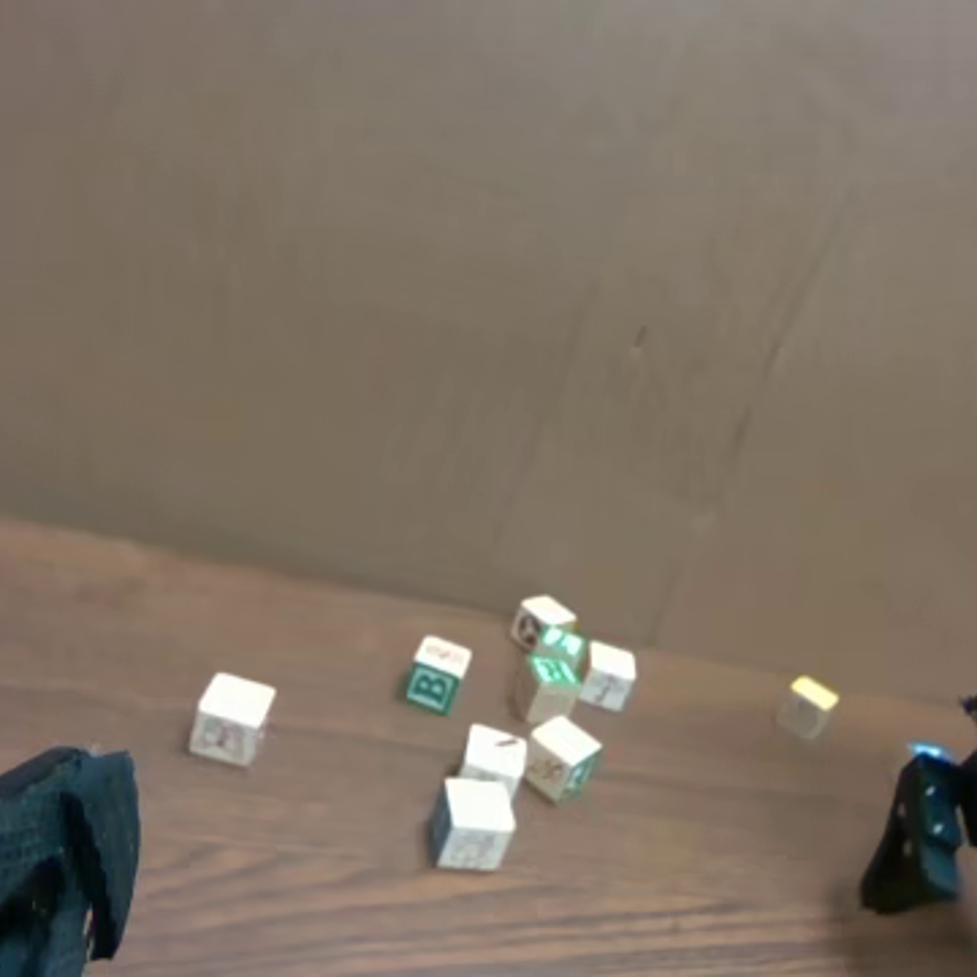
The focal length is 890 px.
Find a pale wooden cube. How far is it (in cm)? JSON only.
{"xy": [565, 755], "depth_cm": 47.9}
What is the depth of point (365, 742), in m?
0.482
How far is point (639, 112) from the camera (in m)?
0.538
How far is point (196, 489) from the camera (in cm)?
58.9
